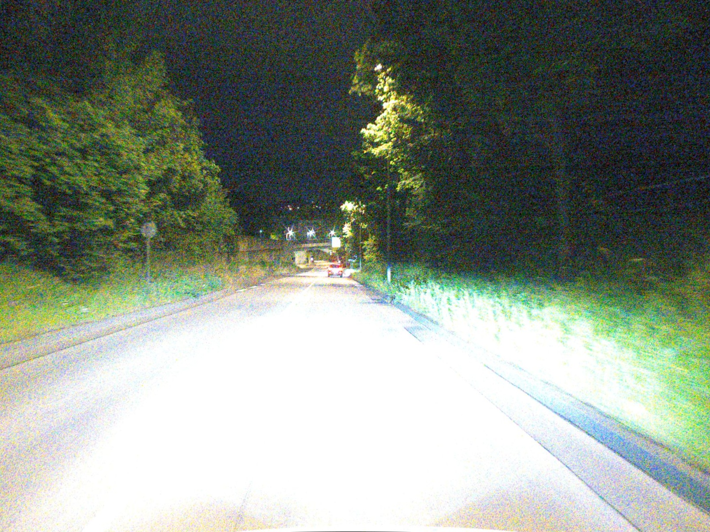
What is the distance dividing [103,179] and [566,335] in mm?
13648

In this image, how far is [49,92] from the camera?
18.8 meters

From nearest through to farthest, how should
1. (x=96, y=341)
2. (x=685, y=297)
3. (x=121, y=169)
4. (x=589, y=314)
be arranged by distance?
(x=685, y=297), (x=589, y=314), (x=96, y=341), (x=121, y=169)

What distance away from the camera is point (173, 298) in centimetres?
2443

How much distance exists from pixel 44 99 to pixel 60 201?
2.90 metres

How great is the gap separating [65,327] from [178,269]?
1852 cm

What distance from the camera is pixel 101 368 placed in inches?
410

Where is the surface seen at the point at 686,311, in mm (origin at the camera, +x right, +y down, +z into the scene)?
(4268, 556, 9267)

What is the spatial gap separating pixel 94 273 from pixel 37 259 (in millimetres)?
3069

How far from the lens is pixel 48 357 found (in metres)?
11.3

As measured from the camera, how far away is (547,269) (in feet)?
57.2

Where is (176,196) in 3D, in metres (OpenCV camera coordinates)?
(-7.02, -2.60, 28.06)

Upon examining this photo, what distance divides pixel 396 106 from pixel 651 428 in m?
28.5

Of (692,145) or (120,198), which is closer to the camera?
(120,198)

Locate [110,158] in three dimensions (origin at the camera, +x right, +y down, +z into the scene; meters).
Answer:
(-6.17, -2.61, 18.02)

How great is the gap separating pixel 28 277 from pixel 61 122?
381 centimetres

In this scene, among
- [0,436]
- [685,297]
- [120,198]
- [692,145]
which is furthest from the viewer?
[692,145]

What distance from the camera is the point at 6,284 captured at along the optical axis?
50.7ft

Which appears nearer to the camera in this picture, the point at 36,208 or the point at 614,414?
the point at 614,414

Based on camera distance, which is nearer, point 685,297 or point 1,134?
point 685,297

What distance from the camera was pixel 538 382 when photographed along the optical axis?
333 inches

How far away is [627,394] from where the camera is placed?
6.70 meters

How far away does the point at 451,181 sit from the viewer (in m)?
28.2
